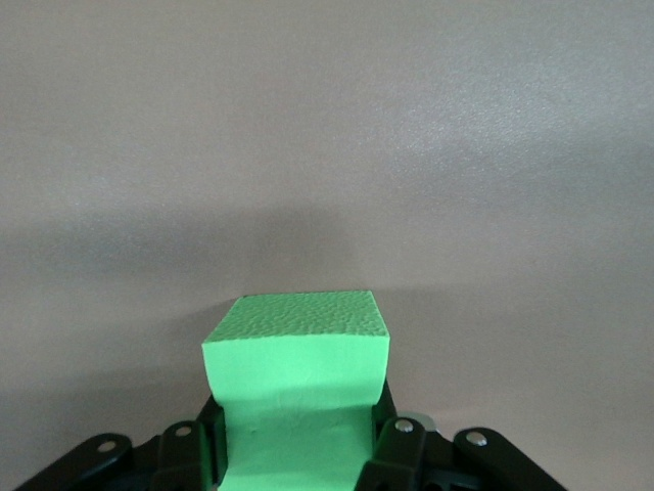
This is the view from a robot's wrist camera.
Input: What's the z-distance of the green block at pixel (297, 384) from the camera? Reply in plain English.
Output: Seen from the camera, the green block at pixel (297, 384) lies at a depth of 12.5 centimeters.
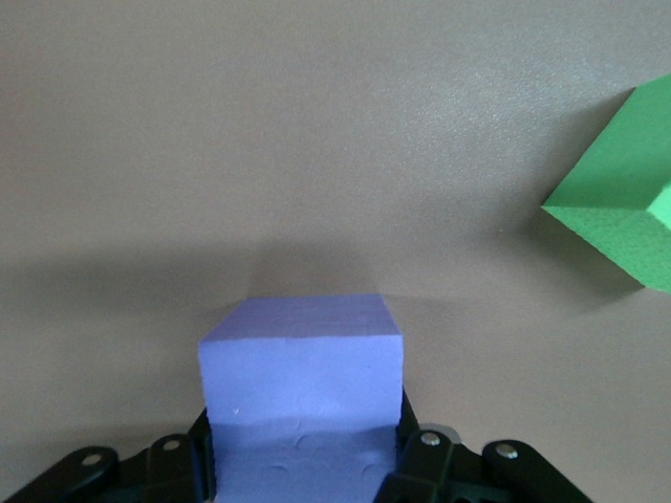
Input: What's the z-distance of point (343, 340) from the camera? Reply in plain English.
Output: Seen from the camera, point (343, 340) lies at a depth of 11.4 centimeters.
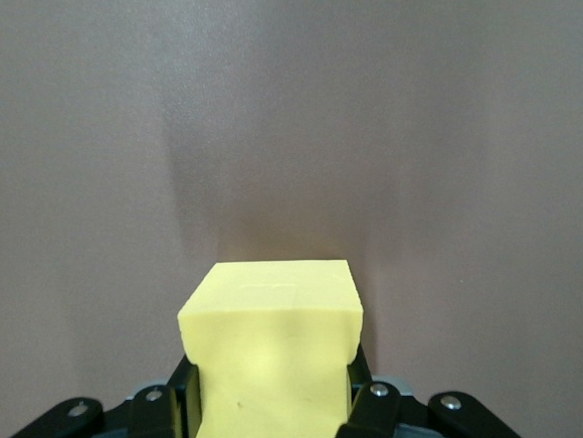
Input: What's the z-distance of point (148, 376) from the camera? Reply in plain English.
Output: Seen from the camera, point (148, 376) lies at a depth of 19.7 centimeters.
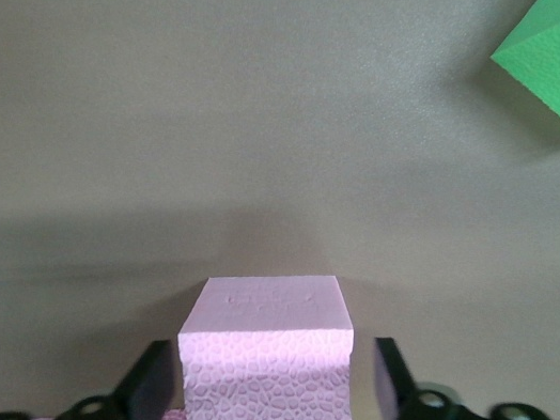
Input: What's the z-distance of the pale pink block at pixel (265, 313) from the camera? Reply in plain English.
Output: Seen from the camera, the pale pink block at pixel (265, 313) lies at a depth of 14.9 centimeters.
